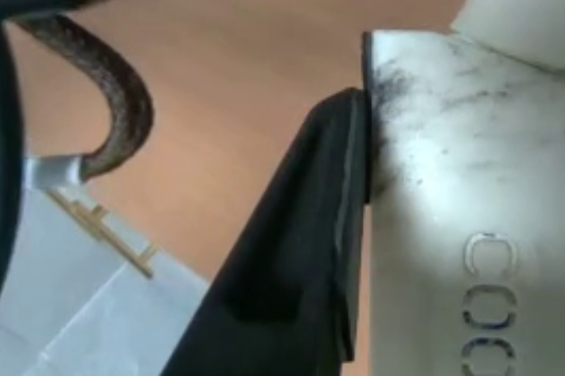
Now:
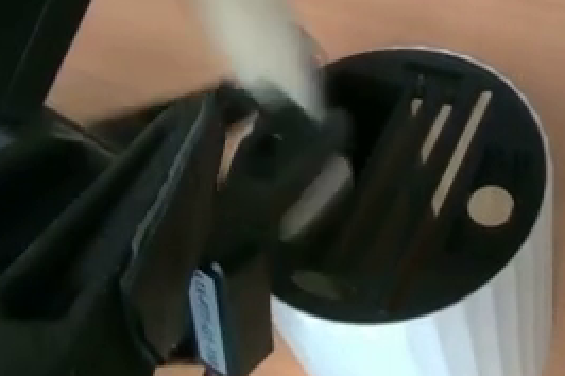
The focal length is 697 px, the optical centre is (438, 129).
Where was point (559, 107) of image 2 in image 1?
out of view
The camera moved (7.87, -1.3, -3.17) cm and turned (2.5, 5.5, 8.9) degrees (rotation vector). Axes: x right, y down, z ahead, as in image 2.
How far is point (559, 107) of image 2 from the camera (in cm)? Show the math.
Same point in image 1: out of view, so can't triangulate
Depth by eye ≈ 54.6 cm
